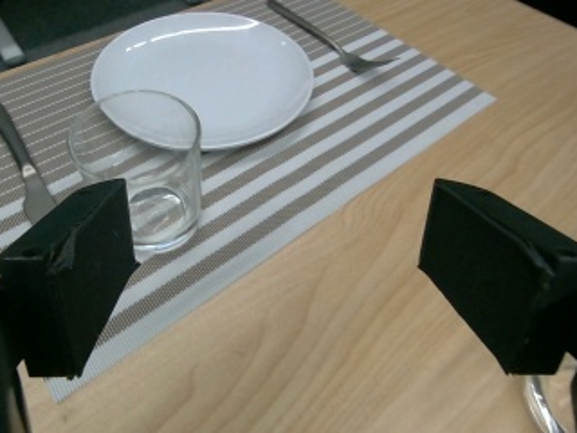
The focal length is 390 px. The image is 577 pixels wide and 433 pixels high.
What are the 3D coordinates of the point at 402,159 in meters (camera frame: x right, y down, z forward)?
(0.098, -0.049, 0.347)

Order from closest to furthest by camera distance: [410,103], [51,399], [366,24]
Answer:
[51,399], [410,103], [366,24]

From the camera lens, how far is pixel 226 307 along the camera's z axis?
9.81 inches

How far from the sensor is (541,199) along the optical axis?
347 mm

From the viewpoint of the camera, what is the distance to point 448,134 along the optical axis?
375 millimetres

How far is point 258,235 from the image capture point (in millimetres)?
282

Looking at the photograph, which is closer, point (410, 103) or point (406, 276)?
point (406, 276)

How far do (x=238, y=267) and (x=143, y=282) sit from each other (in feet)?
0.210

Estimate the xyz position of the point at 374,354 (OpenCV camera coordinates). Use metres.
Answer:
(0.052, 0.086, 0.248)

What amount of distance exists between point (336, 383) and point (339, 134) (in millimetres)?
211

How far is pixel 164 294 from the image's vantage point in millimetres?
248

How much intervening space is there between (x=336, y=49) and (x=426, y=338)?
1.035 feet

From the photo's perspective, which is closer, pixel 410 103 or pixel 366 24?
pixel 410 103

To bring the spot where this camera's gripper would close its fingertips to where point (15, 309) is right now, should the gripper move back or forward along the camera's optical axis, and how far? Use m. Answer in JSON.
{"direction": "back", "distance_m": 0.045}

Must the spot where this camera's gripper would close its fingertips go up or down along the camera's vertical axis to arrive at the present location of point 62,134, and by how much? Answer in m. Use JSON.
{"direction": "up", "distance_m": 0.065}

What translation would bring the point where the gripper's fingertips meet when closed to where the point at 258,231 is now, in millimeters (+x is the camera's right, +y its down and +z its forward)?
(-17, 16, 176)

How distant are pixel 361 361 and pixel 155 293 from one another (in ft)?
0.447

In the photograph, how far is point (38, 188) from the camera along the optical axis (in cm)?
27.6

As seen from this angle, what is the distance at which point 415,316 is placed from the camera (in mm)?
267

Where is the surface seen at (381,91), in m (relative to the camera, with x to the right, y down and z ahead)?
(0.092, -0.126, 0.401)

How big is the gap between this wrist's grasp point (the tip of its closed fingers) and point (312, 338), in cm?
16.2

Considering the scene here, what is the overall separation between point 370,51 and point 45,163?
0.348 meters

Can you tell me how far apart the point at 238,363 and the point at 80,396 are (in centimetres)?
9.2

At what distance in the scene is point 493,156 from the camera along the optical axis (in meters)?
0.367

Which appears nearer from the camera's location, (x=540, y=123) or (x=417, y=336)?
(x=417, y=336)

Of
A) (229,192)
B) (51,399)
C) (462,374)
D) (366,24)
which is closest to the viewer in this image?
(51,399)

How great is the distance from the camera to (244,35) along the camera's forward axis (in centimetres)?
41.1
